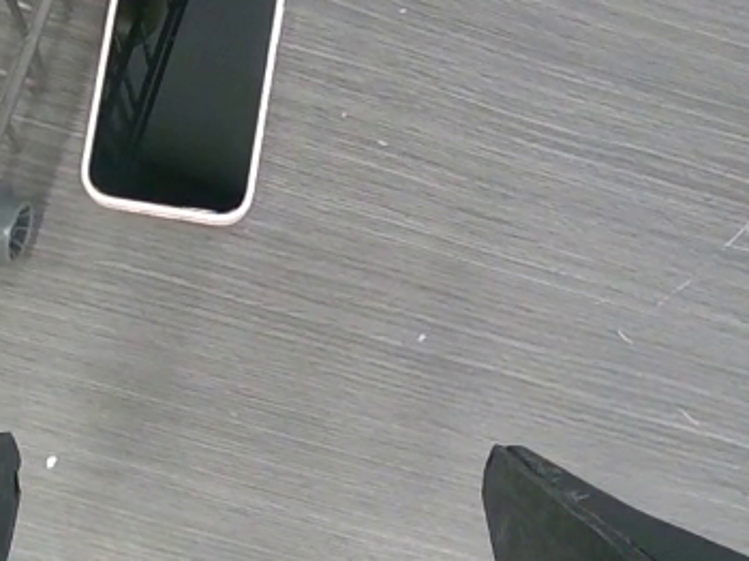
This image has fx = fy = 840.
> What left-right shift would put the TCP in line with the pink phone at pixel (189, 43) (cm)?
Left 3.1 cm.
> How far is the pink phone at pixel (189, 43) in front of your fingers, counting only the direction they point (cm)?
About 26.3 cm.
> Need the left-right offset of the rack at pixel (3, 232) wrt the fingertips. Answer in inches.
Left 3.9 in.
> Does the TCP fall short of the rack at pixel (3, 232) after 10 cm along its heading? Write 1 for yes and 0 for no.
1
